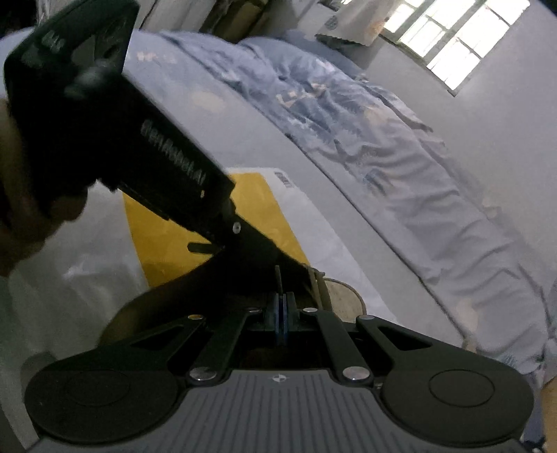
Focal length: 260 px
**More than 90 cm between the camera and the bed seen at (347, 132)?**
No

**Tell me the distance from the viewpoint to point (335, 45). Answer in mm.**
1091

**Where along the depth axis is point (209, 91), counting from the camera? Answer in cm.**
51.9

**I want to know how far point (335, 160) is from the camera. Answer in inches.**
25.4

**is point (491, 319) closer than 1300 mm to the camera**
Yes

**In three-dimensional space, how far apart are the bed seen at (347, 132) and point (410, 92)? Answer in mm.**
678

